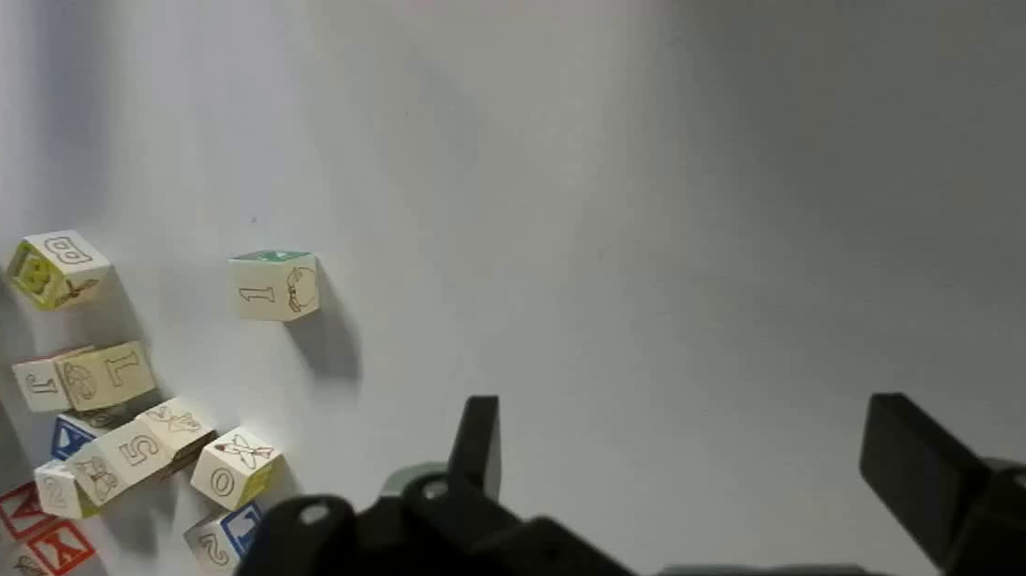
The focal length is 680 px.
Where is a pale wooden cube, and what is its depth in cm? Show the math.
Pixel: (274, 275)
Endpoints: (272, 251), (276, 320)
Size in the image = √((276 - 272)² + (320 - 251)²) = 69 px
Physical size ≈ 3.5 cm
Distance from the camera = focal length · physical size / size in the image = 680 · 3.5 / 69 = 34.5 cm
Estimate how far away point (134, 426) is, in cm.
37.4
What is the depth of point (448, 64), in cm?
31.5
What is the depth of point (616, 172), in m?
0.311
